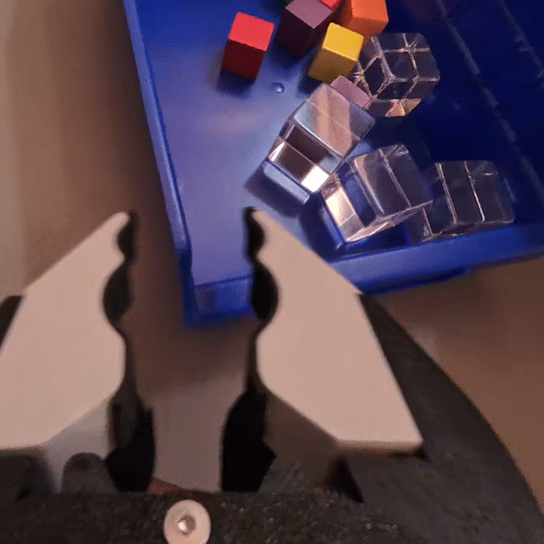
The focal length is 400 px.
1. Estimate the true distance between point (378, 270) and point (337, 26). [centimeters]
It's about 18.0 cm.
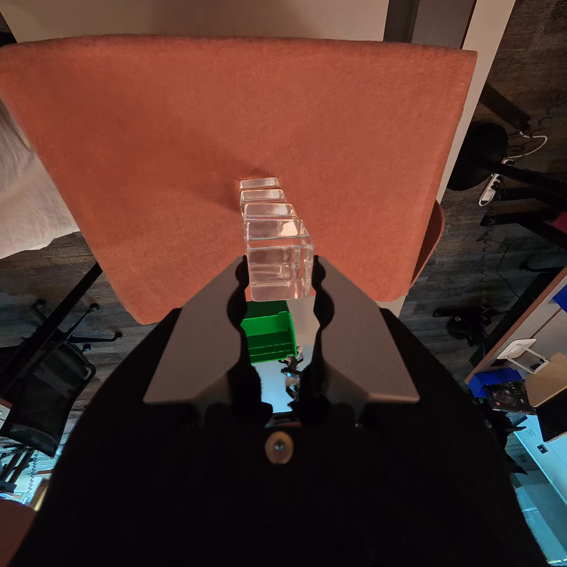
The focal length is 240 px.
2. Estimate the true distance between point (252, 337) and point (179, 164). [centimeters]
It's about 67.4 cm.
